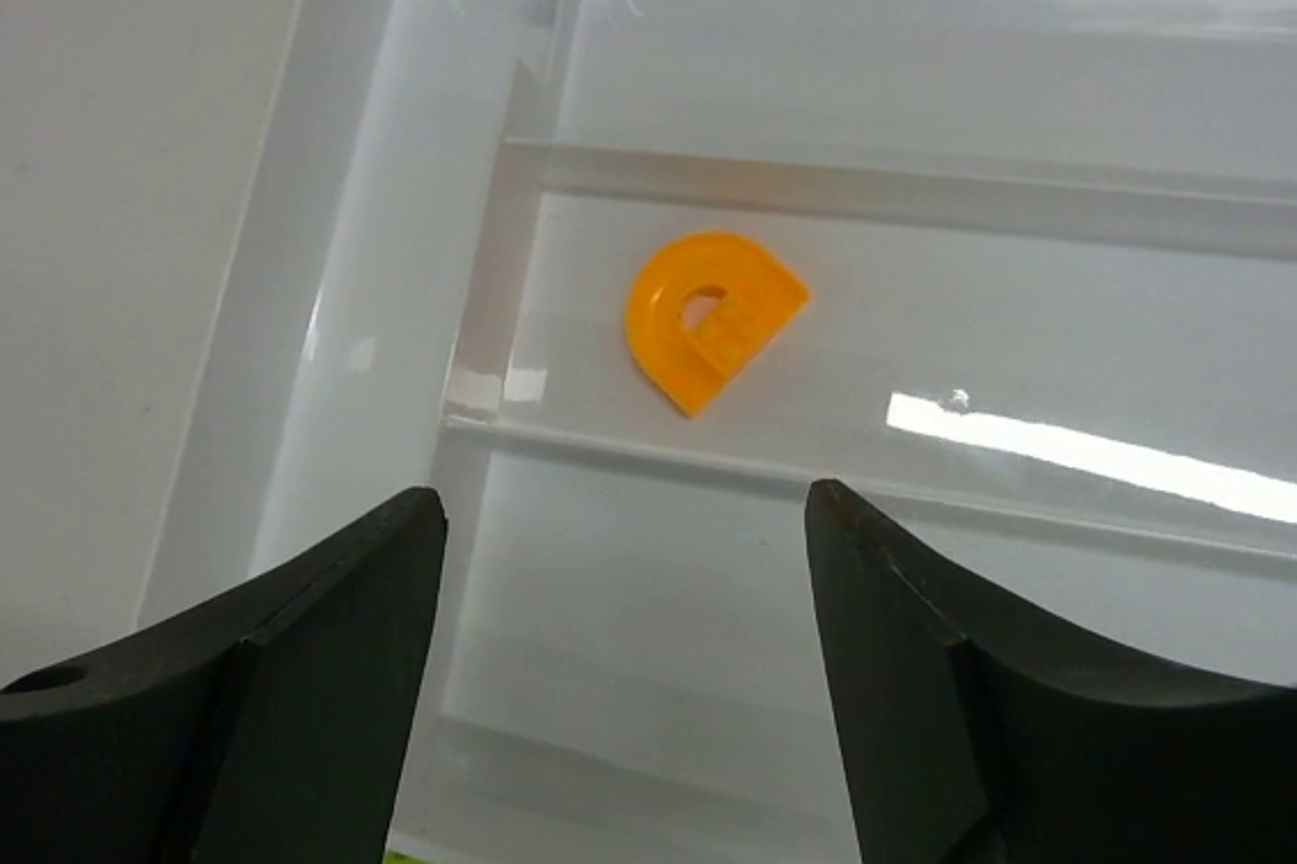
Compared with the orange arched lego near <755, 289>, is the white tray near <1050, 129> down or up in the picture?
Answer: up
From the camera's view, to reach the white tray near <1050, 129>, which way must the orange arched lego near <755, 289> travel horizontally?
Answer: right
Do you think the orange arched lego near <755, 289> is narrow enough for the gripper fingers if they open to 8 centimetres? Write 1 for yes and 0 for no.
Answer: 1
